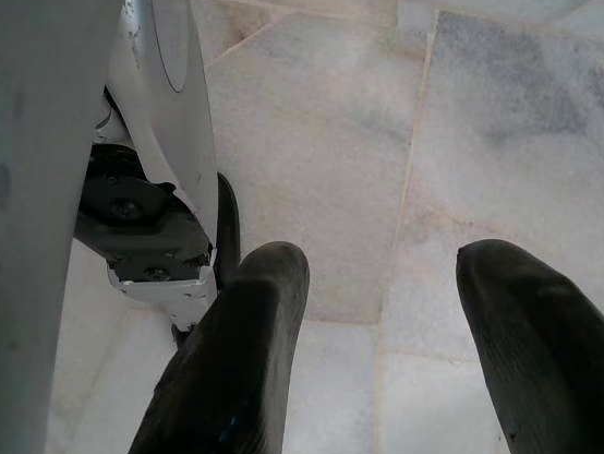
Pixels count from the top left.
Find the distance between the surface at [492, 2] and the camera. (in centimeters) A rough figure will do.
50 cm.

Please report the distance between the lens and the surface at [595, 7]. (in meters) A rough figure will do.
0.51 m.

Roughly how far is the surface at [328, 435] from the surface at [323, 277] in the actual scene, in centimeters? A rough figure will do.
19 cm.

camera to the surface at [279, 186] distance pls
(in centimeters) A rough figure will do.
51 cm.

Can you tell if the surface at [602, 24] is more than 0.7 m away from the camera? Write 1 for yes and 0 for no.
0

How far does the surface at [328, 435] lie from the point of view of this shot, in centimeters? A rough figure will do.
52 cm.

